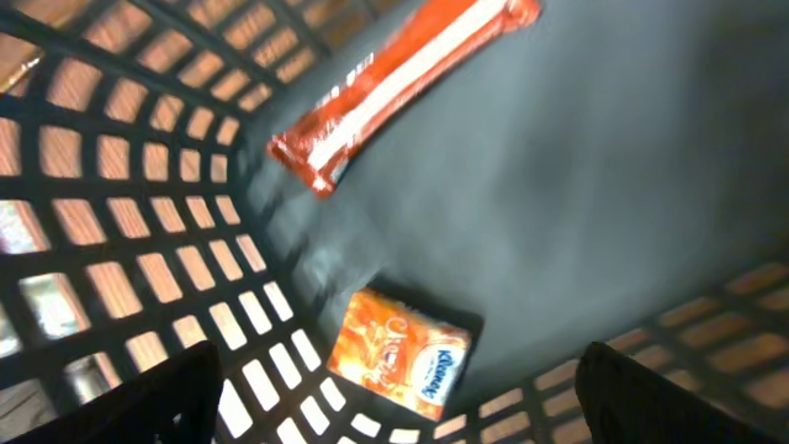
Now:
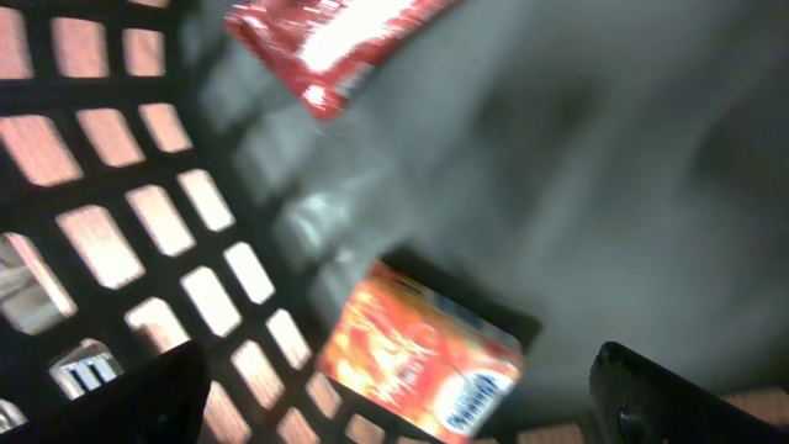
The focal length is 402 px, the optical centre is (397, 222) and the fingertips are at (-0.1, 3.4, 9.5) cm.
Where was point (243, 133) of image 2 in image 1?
[272, 214]
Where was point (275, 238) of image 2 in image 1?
[294, 281]
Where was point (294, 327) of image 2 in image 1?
[308, 343]
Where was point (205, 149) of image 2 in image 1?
[249, 225]
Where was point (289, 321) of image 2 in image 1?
[304, 338]
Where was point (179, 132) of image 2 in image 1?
[235, 213]
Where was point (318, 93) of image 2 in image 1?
[319, 182]
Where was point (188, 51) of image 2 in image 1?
[240, 168]
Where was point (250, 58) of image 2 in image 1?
[279, 167]
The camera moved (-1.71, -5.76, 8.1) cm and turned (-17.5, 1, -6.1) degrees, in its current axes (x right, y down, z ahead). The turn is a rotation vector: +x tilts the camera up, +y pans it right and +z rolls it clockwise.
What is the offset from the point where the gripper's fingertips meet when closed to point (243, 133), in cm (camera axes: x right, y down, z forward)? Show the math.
In image 1: (272, 214)
Lens distortion: small
Corrected for the turn = (272, 214) rotated by (17.5, -1, 6.1) degrees = (265, 71)
Shift in y = 71 - 133 = -62 px
Pixels from centre = 71 - 222 = -151 px
Depth = (focal length × move down - pixels from centre × move ahead) / shift = (402 × (-5.76) - (-151) × 8.1) / (-62) = (-2315.52 - (-1223.1)) / (-62) = -1092.42 / (-62) = 17.6 cm
Right of the camera = (x - centre x) × depth / focal length = (243 - 397) × 17.6 / 402 = -6.7 cm
Down from the camera = (y - centre y) × depth / focal length = (133 - 222) × 17.6 / 402 = -3.9 cm
From the fingertips = (right, down, depth) - fingertips = (-6.7, -3.9, 17.6) - (-0.1, 3.4, 9.5) = (-6.6, -7.3, 8.1) cm
Between the fingers? no
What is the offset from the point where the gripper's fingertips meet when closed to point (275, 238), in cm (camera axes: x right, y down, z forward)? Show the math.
In image 1: (294, 281)
Lens distortion: small
Corrected for the turn = (294, 281) rotated by (17.5, -1, 6.1) degrees = (287, 146)
Shift in y = 146 - 238 = -92 px
Pixels from centre = 146 - 222 = -76 px
Depth = (focal length × move down - pixels from centre × move ahead) / shift = (402 × (-5.76) - (-76) × 8.1) / (-92) = (-2315.52 - (-615.6)) / (-92) = -1699.92 / (-92) = 18.5 cm
Right of the camera = (x - centre x) × depth / focal length = (275 - 397) × 18.5 / 402 = -5.6 cm
Down from the camera = (y - centre y) × depth / focal length = (238 - 222) × 18.5 / 402 = 0.7 cm
From the fingertips = (right, down, depth) - fingertips = (-5.6, 0.7, 18.5) - (-0.1, 3.4, 9.5) = (-5.5, -2.7, 9.0) cm
Between the fingers? no
